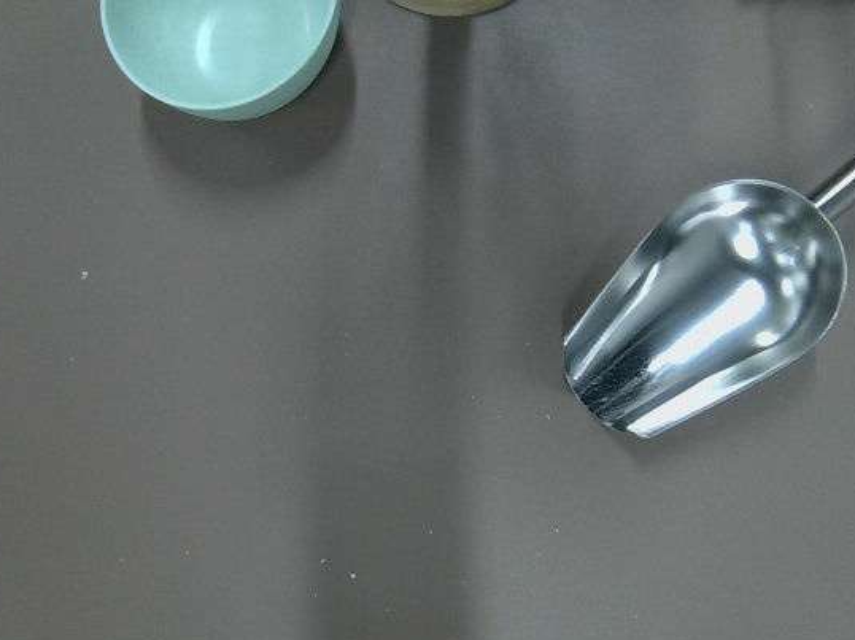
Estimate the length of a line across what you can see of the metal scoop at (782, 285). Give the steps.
Physical size ≈ 9.1 cm
Endpoints: (726, 183), (814, 343)
Size in pixels = √((814 - 726)² + (343 - 183)²) = 183 px
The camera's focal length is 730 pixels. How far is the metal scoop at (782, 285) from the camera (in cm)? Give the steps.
Depth = focal length × physical size / size in pixels = 730 × 9.1 / 183 = 36.3 cm
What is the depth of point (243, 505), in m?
0.432
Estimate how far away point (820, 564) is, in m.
0.390
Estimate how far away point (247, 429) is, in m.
0.435
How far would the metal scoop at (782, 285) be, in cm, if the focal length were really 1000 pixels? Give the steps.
Depth = focal length × physical size / size in pixels = 1000 × 9.1 / 183 = 49.7 cm
